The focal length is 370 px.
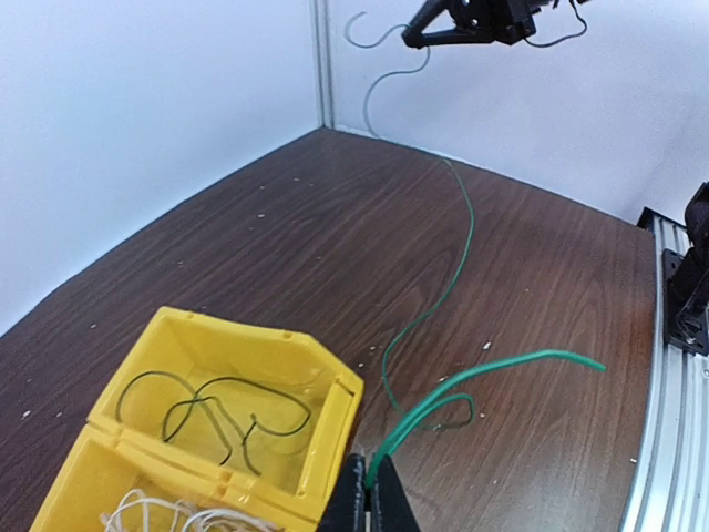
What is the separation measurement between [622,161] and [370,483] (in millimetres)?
665

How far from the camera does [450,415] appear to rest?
0.298m

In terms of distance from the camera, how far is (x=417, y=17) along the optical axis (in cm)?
26.1

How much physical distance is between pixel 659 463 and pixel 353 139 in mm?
729

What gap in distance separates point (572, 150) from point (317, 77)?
21.93 inches

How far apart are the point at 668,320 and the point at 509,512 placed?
30.5 cm

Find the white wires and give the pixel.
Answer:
[155,512]

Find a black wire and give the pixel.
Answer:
[212,398]

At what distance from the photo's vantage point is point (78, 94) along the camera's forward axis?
371 millimetres

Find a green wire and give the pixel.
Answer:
(469, 241)

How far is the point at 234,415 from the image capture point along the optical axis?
0.298m

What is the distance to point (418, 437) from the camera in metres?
0.285

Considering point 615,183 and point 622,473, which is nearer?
point 622,473

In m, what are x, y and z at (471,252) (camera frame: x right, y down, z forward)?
(0.135, -0.032, 0.455)

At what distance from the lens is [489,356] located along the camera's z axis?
340mm

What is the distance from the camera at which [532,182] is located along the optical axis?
2.126ft

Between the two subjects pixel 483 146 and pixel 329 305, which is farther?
pixel 483 146

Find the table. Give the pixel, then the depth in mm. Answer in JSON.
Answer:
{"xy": [277, 222], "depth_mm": 512}

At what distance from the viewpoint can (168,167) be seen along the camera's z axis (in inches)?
21.85

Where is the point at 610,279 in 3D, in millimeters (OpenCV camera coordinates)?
(320, 3, 412)

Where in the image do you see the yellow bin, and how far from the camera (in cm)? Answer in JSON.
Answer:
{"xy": [330, 435], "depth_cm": 24.9}

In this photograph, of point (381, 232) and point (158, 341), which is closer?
point (158, 341)
